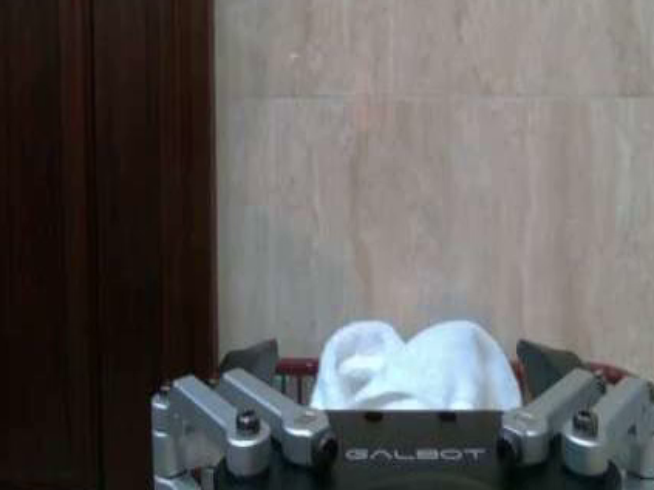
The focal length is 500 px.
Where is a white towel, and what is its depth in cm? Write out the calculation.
Position in the image: (413, 368)
Opposite edges: (321, 364), (509, 365)
Size in pixels = sqrt((509 - 321)^2 + (365 - 364)^2) = 188 px
Actual size: about 16.5 cm
Depth = focal length * actual size / size in pixels = 500 * 16.5 / 188 = 43.9 cm
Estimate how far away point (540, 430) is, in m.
0.13
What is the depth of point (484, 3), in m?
0.52
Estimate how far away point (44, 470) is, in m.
0.65
